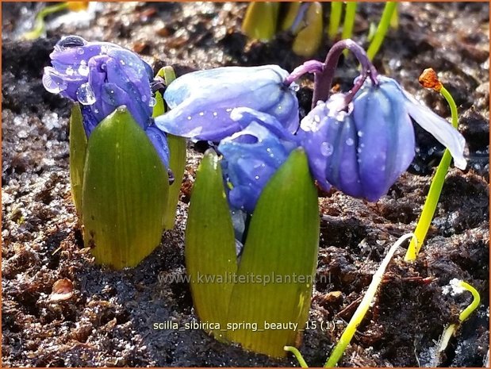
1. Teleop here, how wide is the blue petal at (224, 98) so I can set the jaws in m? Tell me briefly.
0.008 meters
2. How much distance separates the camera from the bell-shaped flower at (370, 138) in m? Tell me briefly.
I'd say 0.123 meters.
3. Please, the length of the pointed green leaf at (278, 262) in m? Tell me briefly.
Around 0.025 meters, longest side.
